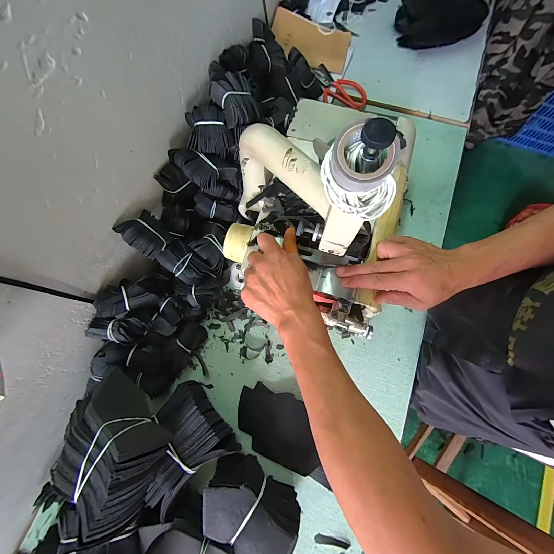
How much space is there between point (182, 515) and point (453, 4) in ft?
3.81

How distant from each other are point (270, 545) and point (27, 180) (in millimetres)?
517

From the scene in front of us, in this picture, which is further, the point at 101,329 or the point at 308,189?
the point at 101,329

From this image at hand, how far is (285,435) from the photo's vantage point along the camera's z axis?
1.392 feet

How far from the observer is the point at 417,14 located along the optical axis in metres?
0.61

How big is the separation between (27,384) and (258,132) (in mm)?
445

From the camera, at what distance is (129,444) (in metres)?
0.30

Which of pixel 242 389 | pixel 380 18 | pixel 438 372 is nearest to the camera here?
pixel 438 372

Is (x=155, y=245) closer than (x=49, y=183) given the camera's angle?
No

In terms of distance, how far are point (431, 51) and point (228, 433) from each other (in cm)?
96.5

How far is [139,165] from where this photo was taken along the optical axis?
1.315 ft

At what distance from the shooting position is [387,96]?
24.18 inches

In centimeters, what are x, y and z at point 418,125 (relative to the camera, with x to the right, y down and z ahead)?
(33.3, -35.5, 59.7)

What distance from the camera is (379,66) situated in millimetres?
635

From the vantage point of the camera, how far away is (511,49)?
62.1 cm

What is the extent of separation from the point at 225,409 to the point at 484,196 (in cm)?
159.5

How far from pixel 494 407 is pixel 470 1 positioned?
88.4 cm

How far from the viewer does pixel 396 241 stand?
35.9cm

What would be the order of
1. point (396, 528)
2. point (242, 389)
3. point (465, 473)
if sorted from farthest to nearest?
point (465, 473)
point (242, 389)
point (396, 528)

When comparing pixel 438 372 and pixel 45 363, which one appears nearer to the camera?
pixel 45 363

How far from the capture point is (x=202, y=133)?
428 millimetres

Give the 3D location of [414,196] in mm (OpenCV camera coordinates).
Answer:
(299, -175, 553)

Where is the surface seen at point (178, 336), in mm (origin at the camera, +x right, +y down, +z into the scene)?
(-179, 107, 460)
